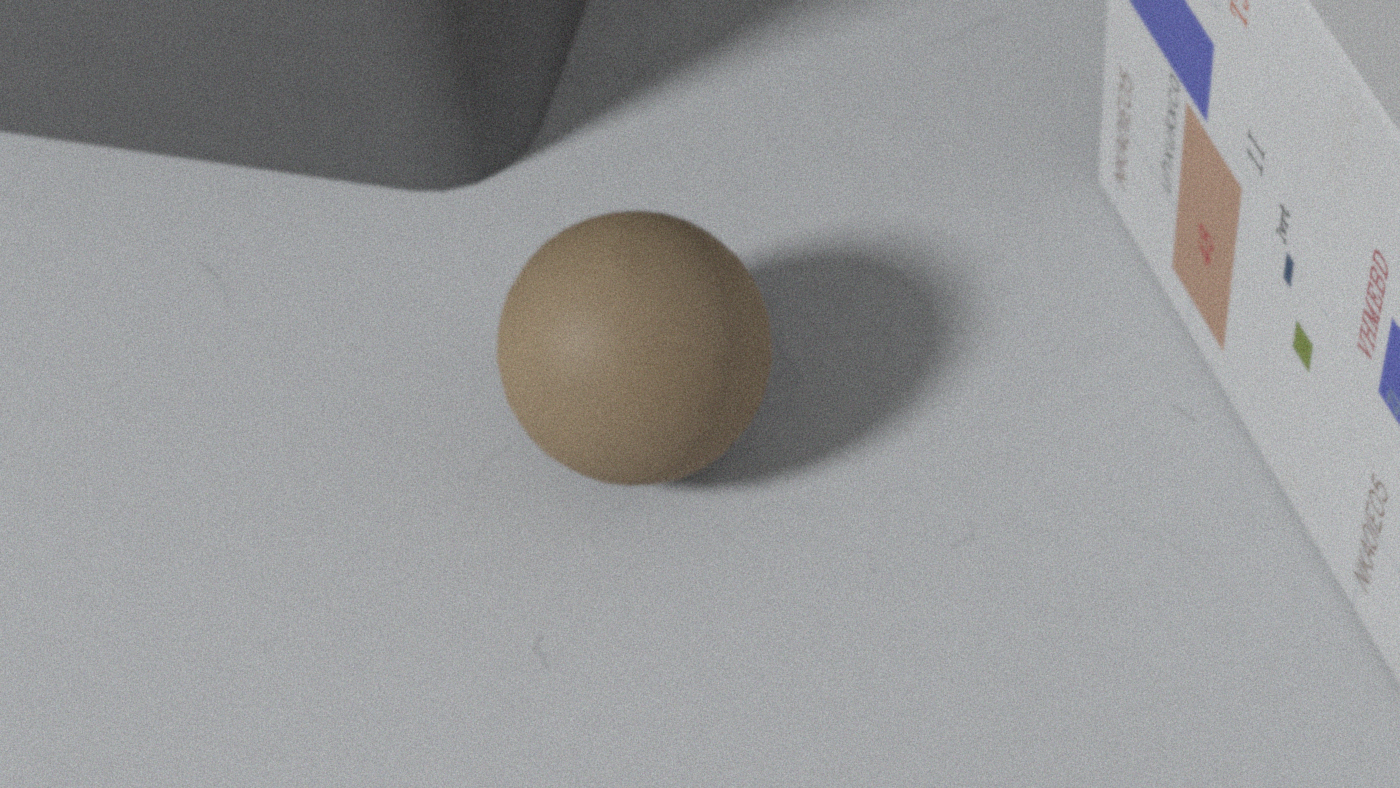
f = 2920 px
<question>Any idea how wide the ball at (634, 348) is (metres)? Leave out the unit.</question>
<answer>0.042</answer>
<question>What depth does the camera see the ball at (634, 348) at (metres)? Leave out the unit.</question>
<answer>0.432</answer>
